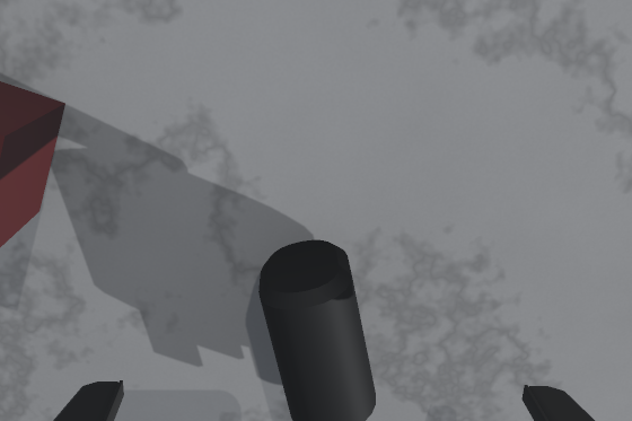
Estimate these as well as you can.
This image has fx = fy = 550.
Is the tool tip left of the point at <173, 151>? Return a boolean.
false

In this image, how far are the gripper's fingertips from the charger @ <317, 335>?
approx. 1.2 cm

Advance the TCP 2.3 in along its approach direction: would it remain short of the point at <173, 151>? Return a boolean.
false

